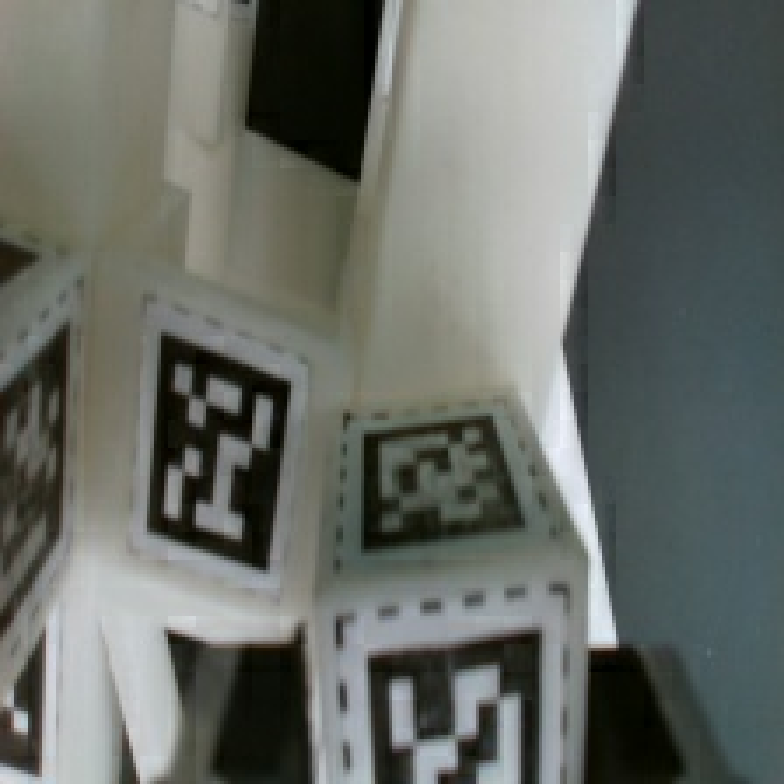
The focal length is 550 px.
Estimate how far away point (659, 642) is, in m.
0.220
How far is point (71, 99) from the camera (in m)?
0.073
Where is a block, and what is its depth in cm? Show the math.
Position in the image: (449, 596)
Edges: (320, 591), (586, 591)
Size in the image = 586 − 320 = 266 px
Actual size ≈ 2.8 cm
Distance from the camera = focal length × actual size ÷ size in the image = 550 × 2.8 ÷ 266 = 5.8 cm
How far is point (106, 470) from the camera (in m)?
0.081
